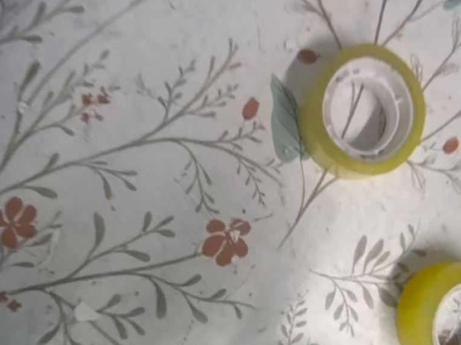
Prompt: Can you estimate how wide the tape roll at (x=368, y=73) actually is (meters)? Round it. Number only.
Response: 0.04

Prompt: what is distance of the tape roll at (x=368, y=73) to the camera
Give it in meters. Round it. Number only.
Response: 0.16

